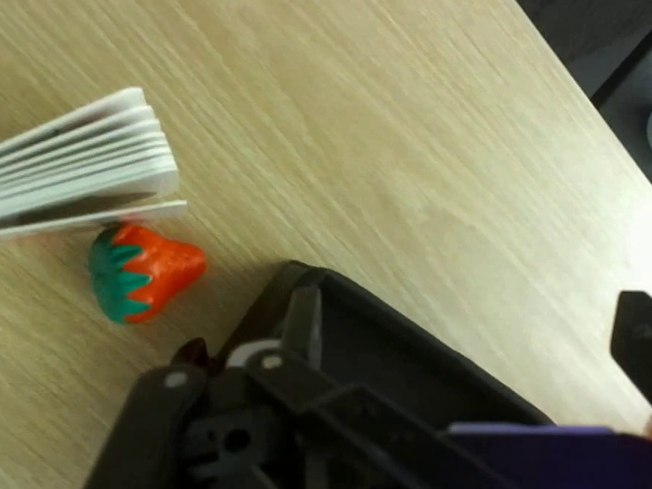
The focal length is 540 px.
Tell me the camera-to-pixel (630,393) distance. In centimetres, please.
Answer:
35.3 cm
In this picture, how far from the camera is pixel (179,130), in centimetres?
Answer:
27.5 cm
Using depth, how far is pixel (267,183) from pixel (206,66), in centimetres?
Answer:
6.5 cm
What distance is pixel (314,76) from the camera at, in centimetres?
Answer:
29.1 cm
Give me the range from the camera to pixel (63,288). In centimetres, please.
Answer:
26.5 cm
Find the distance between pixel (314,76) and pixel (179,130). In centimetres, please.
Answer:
7.6 cm
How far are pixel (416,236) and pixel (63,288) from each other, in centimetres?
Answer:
18.2 cm
